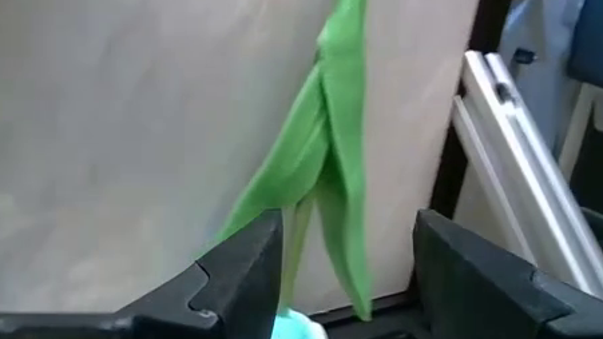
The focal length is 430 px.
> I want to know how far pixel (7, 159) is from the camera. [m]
0.103 m
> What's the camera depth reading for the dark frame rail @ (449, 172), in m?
0.194 m
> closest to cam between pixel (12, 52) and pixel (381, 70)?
pixel (12, 52)
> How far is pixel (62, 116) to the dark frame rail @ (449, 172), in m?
0.154 m
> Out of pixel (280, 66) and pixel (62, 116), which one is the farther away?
pixel (280, 66)
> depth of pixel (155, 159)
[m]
0.123 m
